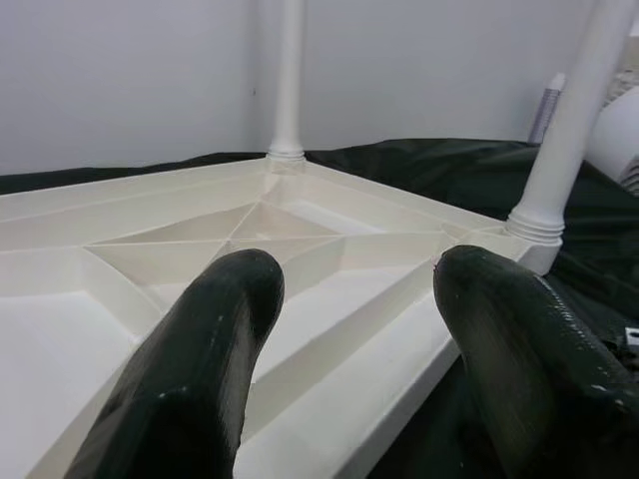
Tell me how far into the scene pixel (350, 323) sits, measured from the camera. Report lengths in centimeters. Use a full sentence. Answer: The estimated depth of pixel (350, 323) from the camera is 21.4cm.
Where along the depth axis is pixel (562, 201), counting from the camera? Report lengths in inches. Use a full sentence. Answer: The camera sees pixel (562, 201) at a depth of 12.8in.
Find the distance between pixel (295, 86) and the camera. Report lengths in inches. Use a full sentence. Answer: The depth of pixel (295, 86) is 17.2in.
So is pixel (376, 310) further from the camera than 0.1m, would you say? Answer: Yep
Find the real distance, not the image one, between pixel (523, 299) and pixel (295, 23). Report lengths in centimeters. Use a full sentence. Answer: The 3D distance between pixel (523, 299) and pixel (295, 23) comes to 41.8cm.
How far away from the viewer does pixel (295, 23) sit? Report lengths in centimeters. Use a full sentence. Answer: Pixel (295, 23) appears at a camera distance of 41.3cm.
